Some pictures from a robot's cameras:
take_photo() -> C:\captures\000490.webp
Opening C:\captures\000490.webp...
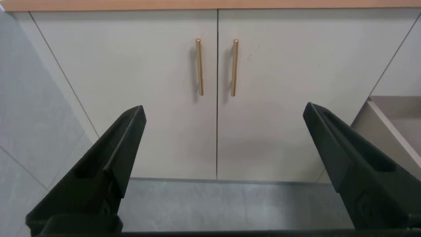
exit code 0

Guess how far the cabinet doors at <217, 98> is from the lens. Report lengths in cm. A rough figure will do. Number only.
57
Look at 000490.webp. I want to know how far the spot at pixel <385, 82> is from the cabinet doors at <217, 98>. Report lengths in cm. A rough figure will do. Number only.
41
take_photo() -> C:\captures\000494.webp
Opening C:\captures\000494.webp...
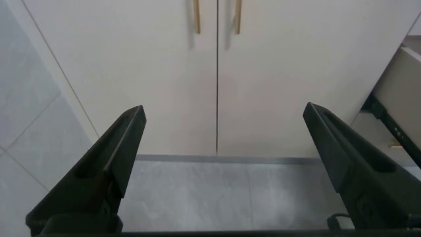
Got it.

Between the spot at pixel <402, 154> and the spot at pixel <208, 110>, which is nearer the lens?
spot at pixel <208, 110>
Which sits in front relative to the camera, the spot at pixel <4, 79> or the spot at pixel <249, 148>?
spot at pixel <4, 79>
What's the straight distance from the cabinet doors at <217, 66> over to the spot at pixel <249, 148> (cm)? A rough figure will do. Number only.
32
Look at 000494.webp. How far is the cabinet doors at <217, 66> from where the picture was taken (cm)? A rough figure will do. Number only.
50
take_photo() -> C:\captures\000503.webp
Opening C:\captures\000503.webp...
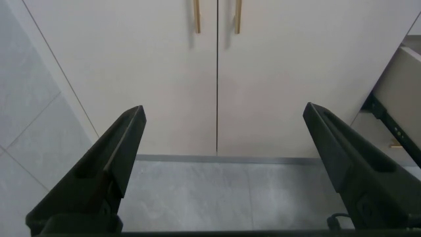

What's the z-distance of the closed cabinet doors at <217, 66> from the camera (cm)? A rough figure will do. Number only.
50
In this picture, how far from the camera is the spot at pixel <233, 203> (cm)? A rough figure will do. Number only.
73
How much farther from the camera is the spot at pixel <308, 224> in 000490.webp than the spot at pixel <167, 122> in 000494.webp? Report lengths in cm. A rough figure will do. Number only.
18
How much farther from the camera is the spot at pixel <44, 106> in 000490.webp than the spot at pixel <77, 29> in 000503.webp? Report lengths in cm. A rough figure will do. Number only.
7
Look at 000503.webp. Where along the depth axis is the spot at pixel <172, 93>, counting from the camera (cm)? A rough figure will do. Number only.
56
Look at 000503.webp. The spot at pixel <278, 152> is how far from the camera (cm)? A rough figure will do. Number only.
71
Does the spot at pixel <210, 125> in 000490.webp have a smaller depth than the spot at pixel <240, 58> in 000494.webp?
nope
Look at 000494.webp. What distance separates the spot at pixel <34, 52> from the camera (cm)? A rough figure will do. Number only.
49
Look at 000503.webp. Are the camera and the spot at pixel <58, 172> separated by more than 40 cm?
yep
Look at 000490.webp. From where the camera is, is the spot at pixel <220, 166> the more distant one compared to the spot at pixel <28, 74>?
yep
